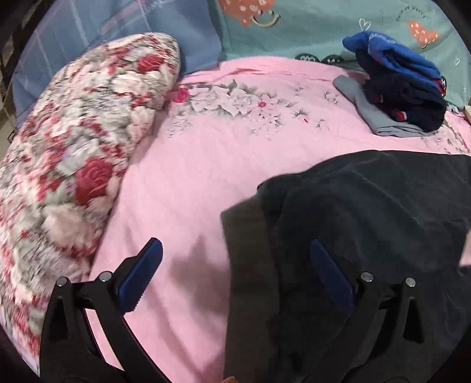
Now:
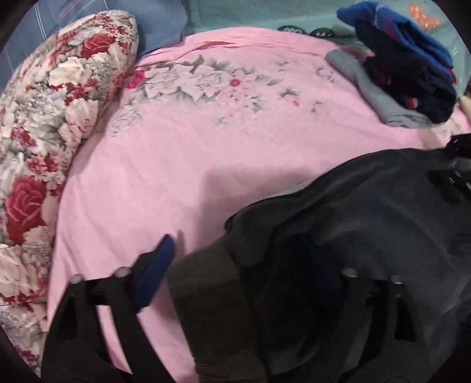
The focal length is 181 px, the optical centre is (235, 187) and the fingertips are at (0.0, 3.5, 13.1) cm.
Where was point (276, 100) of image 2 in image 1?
[292, 118]
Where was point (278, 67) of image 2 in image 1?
[294, 93]
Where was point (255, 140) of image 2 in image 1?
[276, 145]
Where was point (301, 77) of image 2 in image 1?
[312, 100]
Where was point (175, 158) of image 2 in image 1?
[221, 154]
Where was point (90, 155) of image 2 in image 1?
[147, 150]
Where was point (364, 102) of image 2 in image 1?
[360, 118]
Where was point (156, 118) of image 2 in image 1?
[204, 127]
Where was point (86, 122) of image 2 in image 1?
[145, 125]
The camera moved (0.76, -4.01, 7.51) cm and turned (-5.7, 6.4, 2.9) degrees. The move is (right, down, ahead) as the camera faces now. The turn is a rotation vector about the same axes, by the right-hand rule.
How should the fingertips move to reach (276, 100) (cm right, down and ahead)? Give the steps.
Match in image 1: (292, 118)
Lens distortion: too large to triangulate
Depth by eye ≈ 19.6 cm
Right of the camera ≈ 5.0 cm
Down from the camera ≈ -10.4 cm
Offset = (right, down, depth) - fingertips = (5.0, -10.4, 19.6) - (0.0, 3.5, 13.1) = (5.0, -13.9, 6.5) cm
Would closing now pinch that exact spot? no
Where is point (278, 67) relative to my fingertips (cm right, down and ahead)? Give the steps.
Match in image 1: (294, 93)
Lens distortion: too large to triangulate
Depth by eye ≈ 23.7 cm
Right of the camera ≈ 6.9 cm
Down from the camera ≈ -18.9 cm
Offset = (right, down, depth) - fingertips = (6.9, -18.9, 23.7) - (0.0, 3.5, 13.1) = (6.9, -22.4, 10.6) cm
Would closing now pinch that exact spot? no
